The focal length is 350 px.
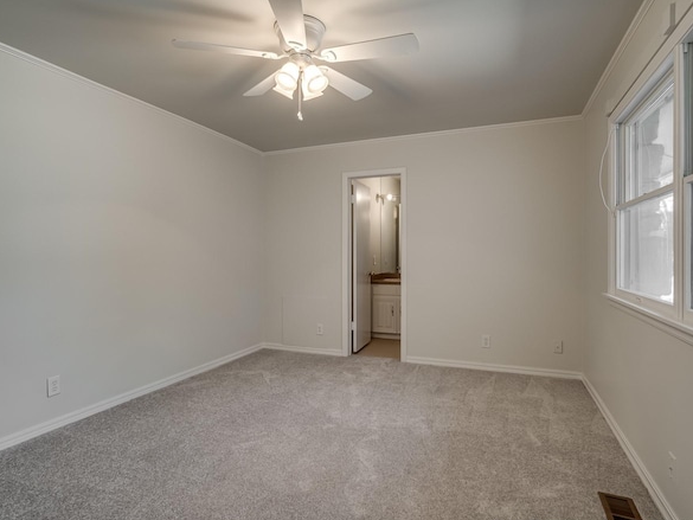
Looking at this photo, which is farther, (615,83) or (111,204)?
(111,204)

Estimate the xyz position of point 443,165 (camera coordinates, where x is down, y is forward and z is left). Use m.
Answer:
(-1.02, 3.78, -1.06)

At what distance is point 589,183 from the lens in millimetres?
3064

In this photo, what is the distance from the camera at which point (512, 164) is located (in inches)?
139

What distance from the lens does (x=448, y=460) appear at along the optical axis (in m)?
2.03

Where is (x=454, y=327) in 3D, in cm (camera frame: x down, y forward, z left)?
(72, 375, -116)

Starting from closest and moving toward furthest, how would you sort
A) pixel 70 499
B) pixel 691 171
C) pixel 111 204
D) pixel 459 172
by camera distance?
1. pixel 691 171
2. pixel 70 499
3. pixel 111 204
4. pixel 459 172

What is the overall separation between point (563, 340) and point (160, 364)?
3809 millimetres

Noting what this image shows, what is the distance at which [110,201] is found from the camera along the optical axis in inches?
111

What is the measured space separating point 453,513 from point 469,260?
2513 millimetres

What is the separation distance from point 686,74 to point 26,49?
3600 mm

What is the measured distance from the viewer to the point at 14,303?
7.49 ft

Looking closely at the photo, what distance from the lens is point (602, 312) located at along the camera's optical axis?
267 centimetres

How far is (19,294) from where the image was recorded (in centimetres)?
231

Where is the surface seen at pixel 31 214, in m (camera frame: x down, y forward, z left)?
(-0.30, 2.37, 2.07)

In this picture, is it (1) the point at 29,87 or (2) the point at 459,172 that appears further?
(2) the point at 459,172

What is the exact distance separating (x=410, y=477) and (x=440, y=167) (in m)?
2.97

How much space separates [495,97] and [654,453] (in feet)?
8.59

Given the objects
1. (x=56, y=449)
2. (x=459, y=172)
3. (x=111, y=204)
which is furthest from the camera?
(x=459, y=172)

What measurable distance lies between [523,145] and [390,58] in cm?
188

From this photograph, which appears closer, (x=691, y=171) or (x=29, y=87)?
(x=691, y=171)

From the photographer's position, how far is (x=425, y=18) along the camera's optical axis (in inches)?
76.5

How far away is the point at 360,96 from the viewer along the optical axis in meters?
2.33
